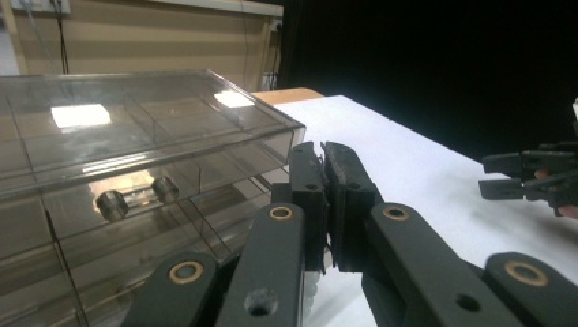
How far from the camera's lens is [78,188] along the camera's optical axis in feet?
0.42

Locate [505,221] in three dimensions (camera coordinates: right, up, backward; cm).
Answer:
(25.8, -6.9, -35.1)

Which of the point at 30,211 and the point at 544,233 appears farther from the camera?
the point at 544,233

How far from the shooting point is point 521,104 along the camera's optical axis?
0.80m

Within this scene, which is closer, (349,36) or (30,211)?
(30,211)

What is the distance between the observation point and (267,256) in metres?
0.06

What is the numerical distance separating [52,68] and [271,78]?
3.574 feet

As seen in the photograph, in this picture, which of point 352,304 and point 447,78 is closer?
point 352,304

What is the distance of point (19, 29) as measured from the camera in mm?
1091

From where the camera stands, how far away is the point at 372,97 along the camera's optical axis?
43.72 inches

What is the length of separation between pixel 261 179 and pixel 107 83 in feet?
0.44

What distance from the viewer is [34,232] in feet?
0.41

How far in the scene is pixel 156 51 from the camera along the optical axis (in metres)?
1.39

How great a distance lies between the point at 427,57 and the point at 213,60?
1086 mm

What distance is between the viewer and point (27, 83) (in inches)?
7.65

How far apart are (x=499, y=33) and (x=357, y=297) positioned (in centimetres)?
90.9

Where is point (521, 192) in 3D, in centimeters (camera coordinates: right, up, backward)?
(25.0, -3.1, -31.5)

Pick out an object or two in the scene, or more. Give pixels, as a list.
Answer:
- smoky clear plastic drawer box [137, 116]
